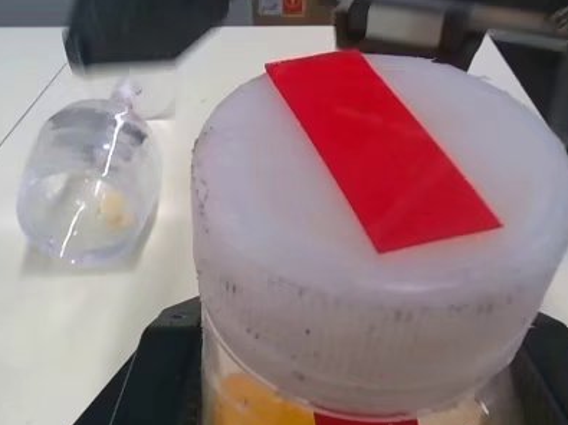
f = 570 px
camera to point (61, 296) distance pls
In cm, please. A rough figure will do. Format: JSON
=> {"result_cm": 28}
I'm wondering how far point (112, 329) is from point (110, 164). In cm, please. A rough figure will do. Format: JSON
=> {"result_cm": 8}
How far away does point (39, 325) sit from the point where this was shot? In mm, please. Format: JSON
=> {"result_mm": 268}
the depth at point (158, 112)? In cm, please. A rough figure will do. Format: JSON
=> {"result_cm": 43}
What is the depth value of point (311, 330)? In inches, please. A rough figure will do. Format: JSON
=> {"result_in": 2}
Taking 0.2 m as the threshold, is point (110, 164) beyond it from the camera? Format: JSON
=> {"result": true}
